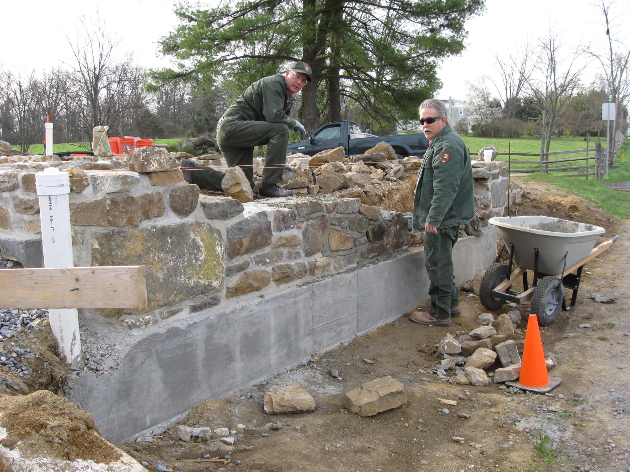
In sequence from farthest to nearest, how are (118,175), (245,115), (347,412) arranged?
(245,115) > (347,412) > (118,175)

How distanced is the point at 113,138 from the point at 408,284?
26.2 ft

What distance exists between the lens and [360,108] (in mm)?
20375

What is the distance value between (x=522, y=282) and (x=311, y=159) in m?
3.29

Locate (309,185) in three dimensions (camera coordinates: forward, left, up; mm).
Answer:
(5219, 55, 545)

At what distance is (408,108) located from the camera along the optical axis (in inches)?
615

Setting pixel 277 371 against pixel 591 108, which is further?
pixel 591 108

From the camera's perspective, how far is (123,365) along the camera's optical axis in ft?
8.69

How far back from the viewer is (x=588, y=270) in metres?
6.89

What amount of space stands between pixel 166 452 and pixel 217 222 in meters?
1.42

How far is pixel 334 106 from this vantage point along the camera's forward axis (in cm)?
1723

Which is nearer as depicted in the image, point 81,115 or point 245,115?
point 245,115

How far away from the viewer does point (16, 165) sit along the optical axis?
19.7 feet

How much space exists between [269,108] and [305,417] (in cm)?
278

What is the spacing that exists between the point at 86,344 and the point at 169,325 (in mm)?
463

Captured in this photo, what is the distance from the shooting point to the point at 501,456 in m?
2.63

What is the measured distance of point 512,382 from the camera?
3658 millimetres

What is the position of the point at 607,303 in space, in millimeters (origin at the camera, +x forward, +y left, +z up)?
(5473, -3325, -764)

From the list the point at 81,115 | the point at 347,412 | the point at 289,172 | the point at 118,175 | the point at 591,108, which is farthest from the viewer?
the point at 591,108

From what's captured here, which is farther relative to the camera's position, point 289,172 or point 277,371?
point 289,172

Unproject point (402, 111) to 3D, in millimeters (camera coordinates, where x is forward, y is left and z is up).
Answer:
(15750, -2864, 4072)

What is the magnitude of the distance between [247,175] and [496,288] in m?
2.88

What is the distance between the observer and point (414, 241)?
5.34 meters
